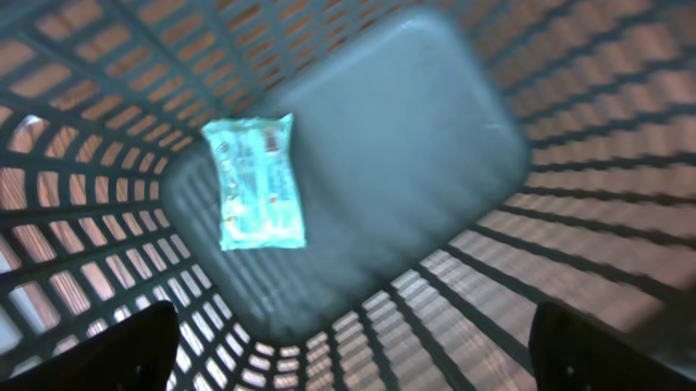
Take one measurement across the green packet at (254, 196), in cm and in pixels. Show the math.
True span ≈ 12.6 cm
Opposite edges: (246, 119), (260, 246)
Span in the image = √((260 − 246)² + (246 − 119)²) = 128 px
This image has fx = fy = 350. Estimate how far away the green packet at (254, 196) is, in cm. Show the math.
Distance = focal length × true span ÷ span in the image = 350 × 12.6 ÷ 128 = 34.5 cm
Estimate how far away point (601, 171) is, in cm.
27.7
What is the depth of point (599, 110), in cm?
25.7
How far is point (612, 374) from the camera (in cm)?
6.1
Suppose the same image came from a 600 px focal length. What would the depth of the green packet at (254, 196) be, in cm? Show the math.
Distance = focal length × true span ÷ span in the image = 600 × 12.6 ÷ 128 = 59.1 cm
